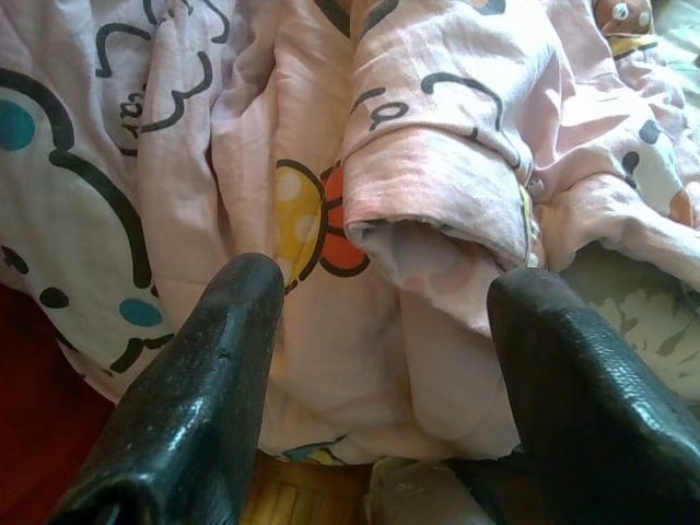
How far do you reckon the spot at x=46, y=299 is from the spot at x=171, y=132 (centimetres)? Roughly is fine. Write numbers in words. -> Sixteen centimetres
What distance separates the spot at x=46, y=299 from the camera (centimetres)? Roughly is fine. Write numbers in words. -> Thirty centimetres
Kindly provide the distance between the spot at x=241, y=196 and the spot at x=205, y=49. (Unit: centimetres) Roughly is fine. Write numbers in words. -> Nine centimetres
